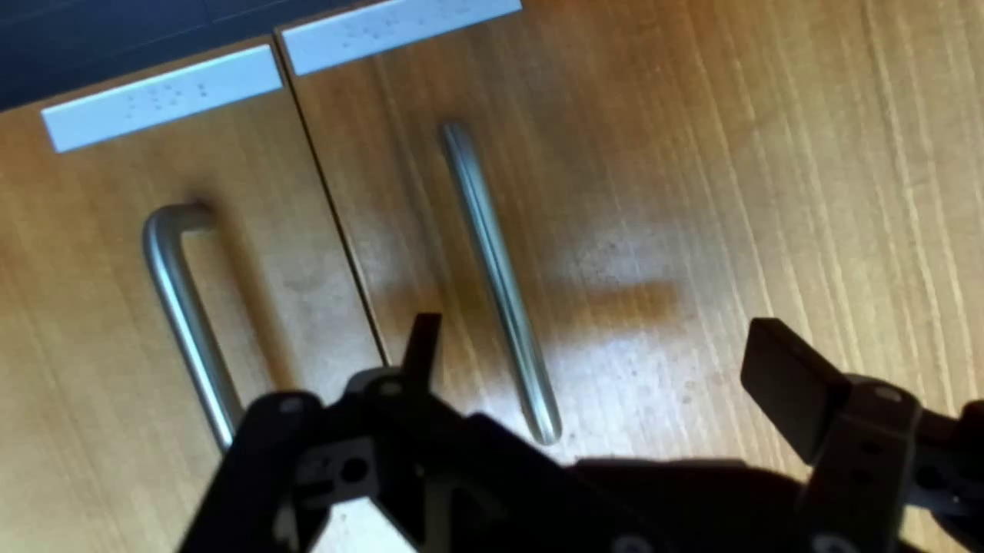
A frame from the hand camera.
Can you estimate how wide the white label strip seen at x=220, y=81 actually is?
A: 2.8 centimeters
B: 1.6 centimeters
B

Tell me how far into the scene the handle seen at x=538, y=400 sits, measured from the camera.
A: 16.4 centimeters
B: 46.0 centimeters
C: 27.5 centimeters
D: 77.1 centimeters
A

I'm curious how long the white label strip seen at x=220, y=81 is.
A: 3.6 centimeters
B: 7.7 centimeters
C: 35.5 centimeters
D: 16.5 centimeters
B

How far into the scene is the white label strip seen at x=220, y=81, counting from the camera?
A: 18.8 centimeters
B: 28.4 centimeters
A

